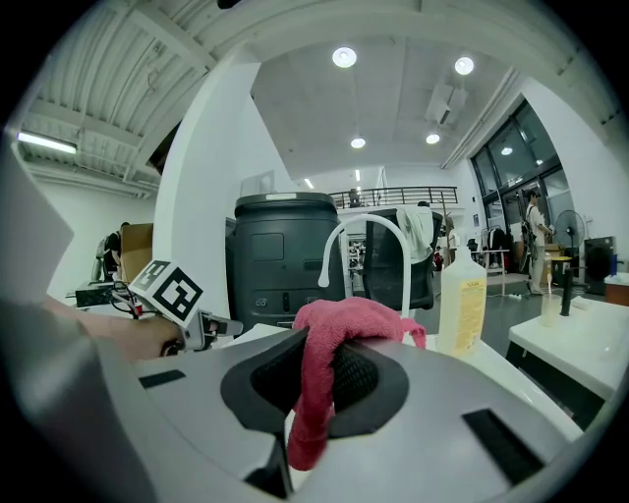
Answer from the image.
> Depth estimate for pixel [255, 167], please. Use a full sentence.
Looking through the camera, pixel [255, 167] is about 2.23 m away.
> Depth estimate for pixel [297, 303], please. Use a full sentence.
Looking through the camera, pixel [297, 303] is about 0.65 m away.
> Depth estimate for pixel [309, 279], please. Use a full sentence.
Looking through the camera, pixel [309, 279] is about 0.66 m away.
> Depth estimate for pixel [393, 175], please. Use a full sentence.
Looking through the camera, pixel [393, 175] is about 5.39 m away.
> Depth estimate for pixel [425, 189], please. Use a full sentence.
Looking through the camera, pixel [425, 189] is about 5.10 m away.
> Depth estimate for pixel [409, 171], please. Use a full sentence.
Looking through the camera, pixel [409, 171] is about 5.23 m away.
